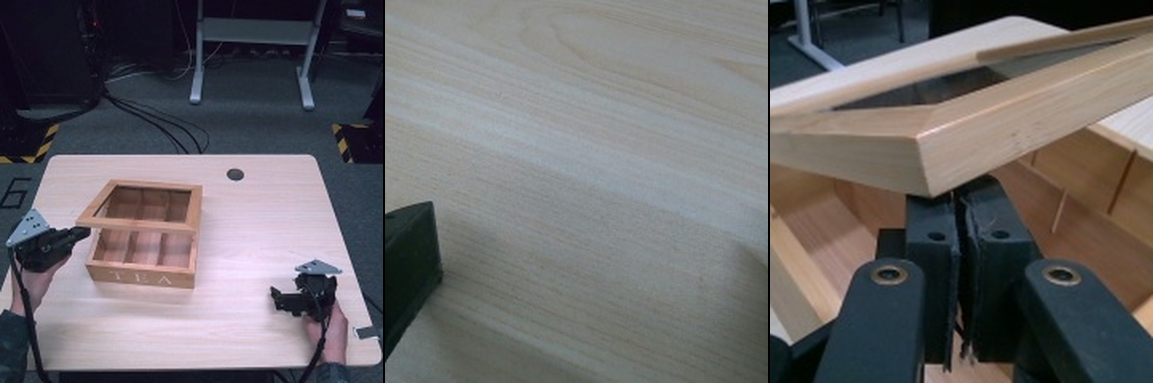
Query: camera to the lid at (1009, 130) longer than camera to the spot at (793, 188)?
Result: No.
Query: For this image, is the camera closer to the spot at (946, 138) or not, when compared with the spot at (777, 247)?
Result: Yes.
Query: At what distance from the camera does the spot at (1026, 35) appear?
Result: Estimated at 67.7 centimetres.
Query: camera to the spot at (1028, 124) distance pls
Result: About 9.9 centimetres.
Query: What's the depth of the spot at (1071, 326) in this frame?
Result: Somewhere near 6.4 centimetres.
Query: I'd like the distance from the camera to the spot at (958, 143).
Result: That's 8.7 centimetres.
